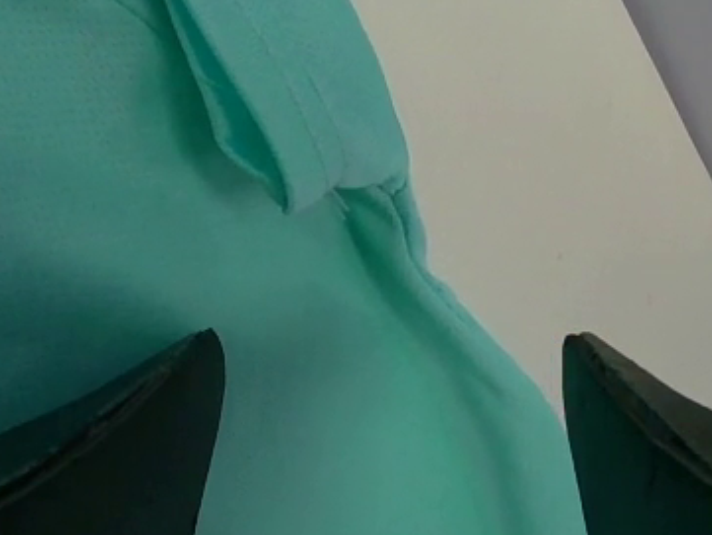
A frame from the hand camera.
sensor-to-surface at (247, 310) distance (inches) = 6.7
the sleeve hem at pixel (267, 32) depth value (inches) = 6.2
the surface at (202, 259) vs the surface at (533, 354) nearer camera = surface at (202, 259)
lens-to-surface at (71, 330) distance (inches) = 5.5
viewer distance to the surface at (115, 164) (inches) = 5.6
the surface at (229, 216) distance from viewpoint (inches) = 6.5
measured depth of the surface at (146, 330) (inches) = 6.0
